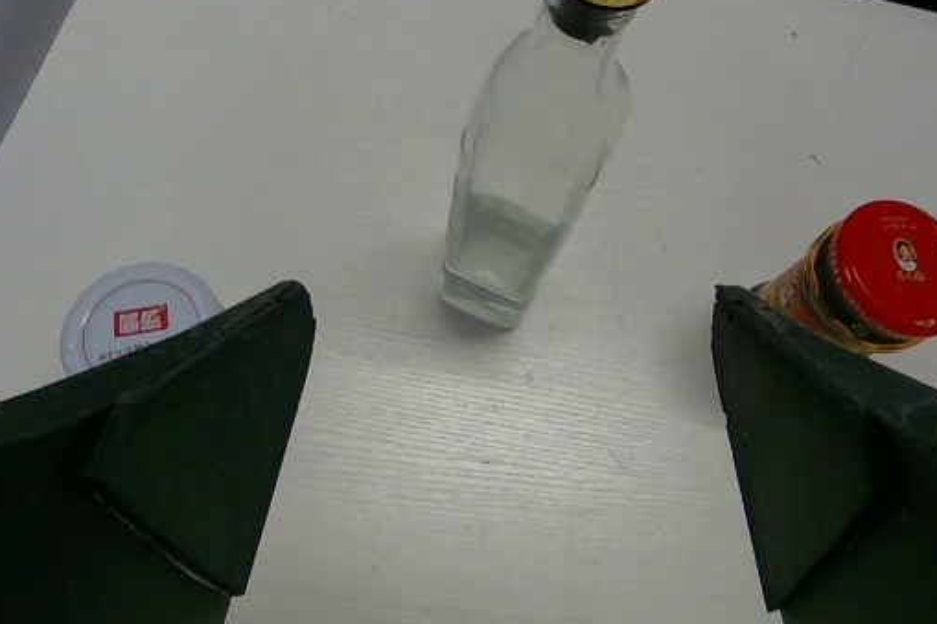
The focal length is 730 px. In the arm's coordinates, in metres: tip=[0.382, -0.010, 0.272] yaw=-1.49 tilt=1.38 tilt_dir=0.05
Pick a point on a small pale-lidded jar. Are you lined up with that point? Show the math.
Small pale-lidded jar: pixel (137, 315)
Where the gripper would land, going straight down: (426, 484)
Gap right in the picture ≈ -0.128 m
Gap up in the picture ≈ 0.047 m
Picture right, in the arm's axes = (cos(yaw), sin(yaw)) = (cos(-1.49), sin(-1.49)) = (0.081, -0.997)
Picture up, in the arm's axes = (-sin(yaw), cos(yaw)) = (0.997, 0.081)
Move = gap right · picture right + gap up · picture up = -0.128 · (0.081, -0.997) + 0.047 · (0.997, 0.081) = (0.036, 0.131) m
Target = tip + move = (0.382, -0.010) + (0.036, 0.131) = (0.418, 0.121) m
Length of the move = √(0.036² + 0.131²) = 0.136 m
Lined up (within 0.02 m)? 0.136 ≥ 0.02, so no
